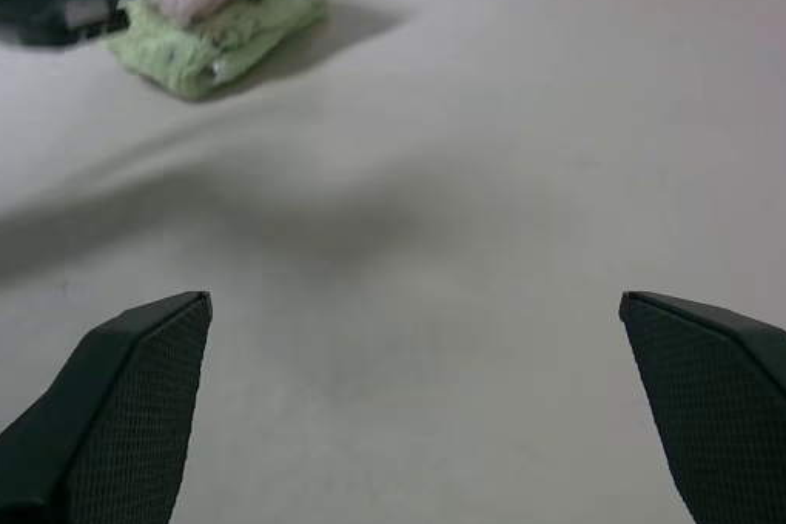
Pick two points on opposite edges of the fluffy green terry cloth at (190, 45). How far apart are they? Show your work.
True size: about 13.1 cm
Endpoints: (114, 55), (290, 34)
Size in pixels = sqrt((290 - 114)^2 + (55 - 34)^2) = 177 px
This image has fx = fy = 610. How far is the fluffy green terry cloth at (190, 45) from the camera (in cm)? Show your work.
Depth = focal length * true size / size in pixels = 610 * 13.1 / 177 = 45.1 cm
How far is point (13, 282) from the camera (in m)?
0.306
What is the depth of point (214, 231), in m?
0.306
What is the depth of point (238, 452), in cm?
21.8
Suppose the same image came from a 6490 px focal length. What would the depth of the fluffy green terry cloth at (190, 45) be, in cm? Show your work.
Depth = focal length * true size / size in pixels = 6490 * 13.1 / 177 = 480.3 cm
